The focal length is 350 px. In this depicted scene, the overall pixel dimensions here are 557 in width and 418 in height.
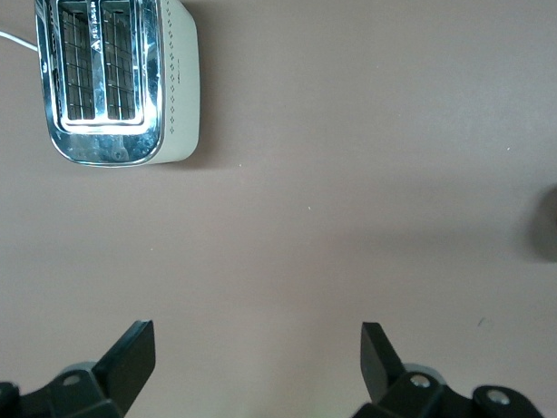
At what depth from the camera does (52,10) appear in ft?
1.403

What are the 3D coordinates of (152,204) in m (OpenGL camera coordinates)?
(-0.224, 0.008, -0.627)

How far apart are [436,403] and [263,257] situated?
540 millimetres

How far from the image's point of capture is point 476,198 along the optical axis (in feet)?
1.924

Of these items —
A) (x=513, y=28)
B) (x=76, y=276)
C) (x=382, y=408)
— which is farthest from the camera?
(x=76, y=276)

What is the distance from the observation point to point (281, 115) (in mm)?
585

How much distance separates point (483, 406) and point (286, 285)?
1.808 ft

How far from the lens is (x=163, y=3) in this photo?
43.1 cm

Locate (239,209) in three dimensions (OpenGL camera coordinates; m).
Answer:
(-0.068, -0.002, -0.618)

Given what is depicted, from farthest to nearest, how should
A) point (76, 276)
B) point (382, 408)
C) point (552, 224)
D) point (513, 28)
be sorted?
point (76, 276)
point (552, 224)
point (513, 28)
point (382, 408)

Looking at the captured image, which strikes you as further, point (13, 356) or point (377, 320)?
point (13, 356)

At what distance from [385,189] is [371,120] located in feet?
0.388

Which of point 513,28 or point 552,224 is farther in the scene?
point 552,224

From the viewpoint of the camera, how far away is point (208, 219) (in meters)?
0.624

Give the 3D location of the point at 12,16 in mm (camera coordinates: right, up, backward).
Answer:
(-446, 322, -589)

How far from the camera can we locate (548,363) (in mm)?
627

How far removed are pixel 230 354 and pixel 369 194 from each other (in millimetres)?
396

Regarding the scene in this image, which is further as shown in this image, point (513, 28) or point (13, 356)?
point (13, 356)

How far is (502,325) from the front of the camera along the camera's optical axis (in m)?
0.621

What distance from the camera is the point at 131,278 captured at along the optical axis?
653mm

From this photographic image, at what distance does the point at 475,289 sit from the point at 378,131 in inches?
12.87

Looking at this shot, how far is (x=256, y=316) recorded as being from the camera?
64.9cm

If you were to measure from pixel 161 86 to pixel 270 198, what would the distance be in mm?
257
